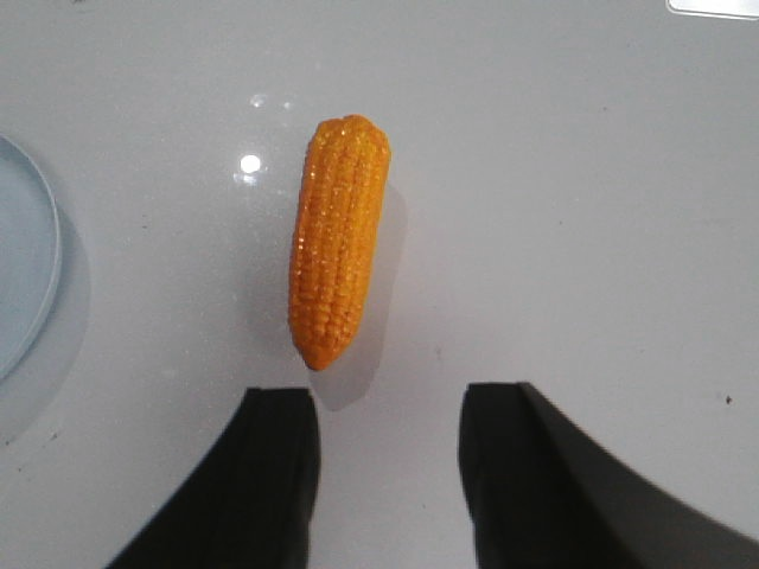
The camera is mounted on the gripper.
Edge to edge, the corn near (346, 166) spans 4.1 centimeters.
